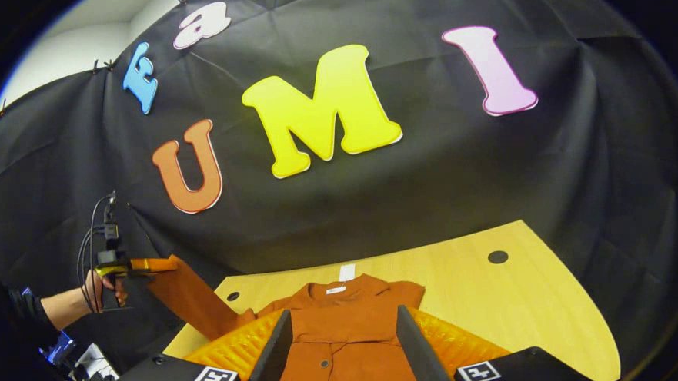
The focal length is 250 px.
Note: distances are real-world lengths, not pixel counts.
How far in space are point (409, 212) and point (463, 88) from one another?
409mm

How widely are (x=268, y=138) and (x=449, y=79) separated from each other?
515 millimetres

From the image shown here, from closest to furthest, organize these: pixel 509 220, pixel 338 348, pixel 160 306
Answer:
pixel 338 348
pixel 509 220
pixel 160 306

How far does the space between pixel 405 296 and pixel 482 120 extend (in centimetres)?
52.8

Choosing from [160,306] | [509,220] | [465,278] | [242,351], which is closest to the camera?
[242,351]

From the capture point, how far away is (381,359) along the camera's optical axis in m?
0.351

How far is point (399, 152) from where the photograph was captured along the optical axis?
0.602 meters

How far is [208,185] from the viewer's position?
2.364 ft

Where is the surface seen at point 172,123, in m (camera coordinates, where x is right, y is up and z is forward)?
(-0.550, 0.267, 0.663)

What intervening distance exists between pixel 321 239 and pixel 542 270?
618 mm

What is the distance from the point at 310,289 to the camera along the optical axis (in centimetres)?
65.2

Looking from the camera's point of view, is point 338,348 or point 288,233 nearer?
point 338,348

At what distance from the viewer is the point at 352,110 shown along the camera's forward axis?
59.3cm

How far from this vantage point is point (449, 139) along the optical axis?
1.873 feet

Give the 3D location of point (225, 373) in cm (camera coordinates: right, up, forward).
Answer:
(-4.4, -7.8, 6.2)

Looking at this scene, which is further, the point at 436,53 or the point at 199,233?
the point at 199,233

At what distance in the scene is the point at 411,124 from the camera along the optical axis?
1.897 ft

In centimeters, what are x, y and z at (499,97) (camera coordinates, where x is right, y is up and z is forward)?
(41.4, 28.6, 50.8)

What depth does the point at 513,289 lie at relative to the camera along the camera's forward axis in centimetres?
39.4

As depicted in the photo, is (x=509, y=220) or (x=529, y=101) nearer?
(x=529, y=101)

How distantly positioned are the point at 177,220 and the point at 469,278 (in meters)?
0.920

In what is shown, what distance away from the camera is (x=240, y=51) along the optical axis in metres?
0.590

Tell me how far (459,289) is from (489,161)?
0.379 meters
